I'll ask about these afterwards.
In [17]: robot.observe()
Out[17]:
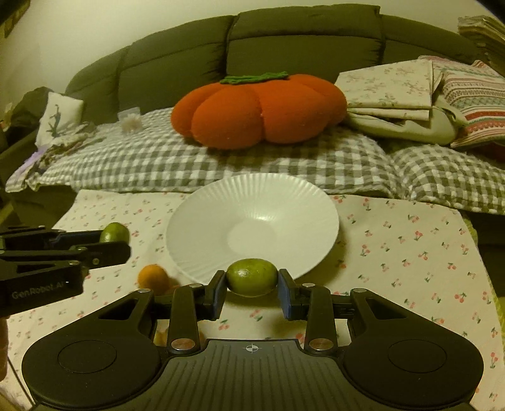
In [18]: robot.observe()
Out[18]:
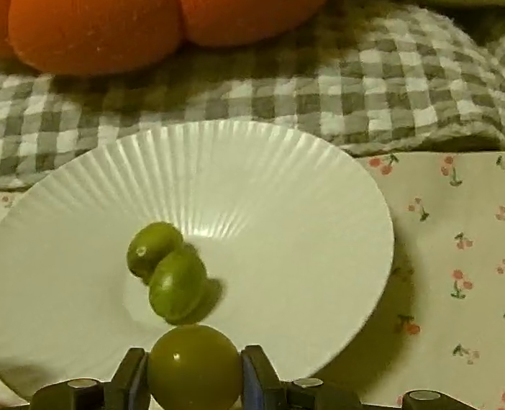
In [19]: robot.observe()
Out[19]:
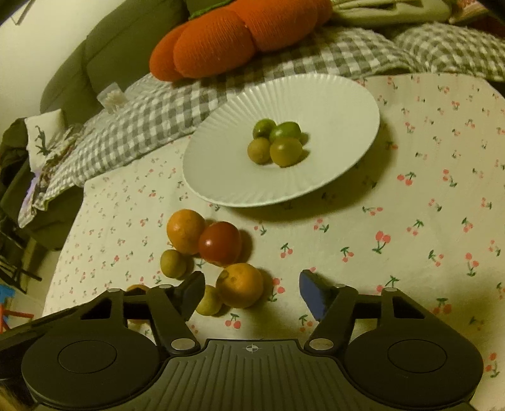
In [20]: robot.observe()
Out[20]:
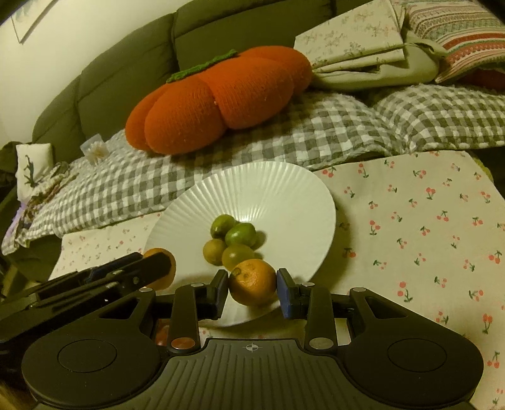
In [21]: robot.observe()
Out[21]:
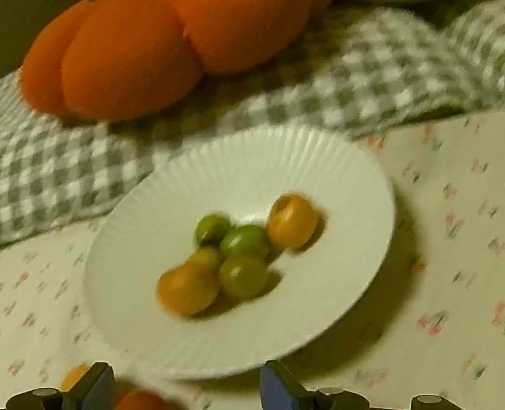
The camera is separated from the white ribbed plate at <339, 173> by 0.30 m.
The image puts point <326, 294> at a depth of 0.24 m.
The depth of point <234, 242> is 0.29 m.
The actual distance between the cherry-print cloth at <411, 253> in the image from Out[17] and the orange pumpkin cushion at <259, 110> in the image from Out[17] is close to 0.30 m.
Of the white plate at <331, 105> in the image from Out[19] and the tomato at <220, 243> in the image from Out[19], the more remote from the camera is the white plate.
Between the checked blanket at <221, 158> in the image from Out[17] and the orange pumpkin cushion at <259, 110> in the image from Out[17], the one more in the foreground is the orange pumpkin cushion.
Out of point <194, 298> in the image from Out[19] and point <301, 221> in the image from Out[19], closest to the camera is point <194, 298> in the image from Out[19].
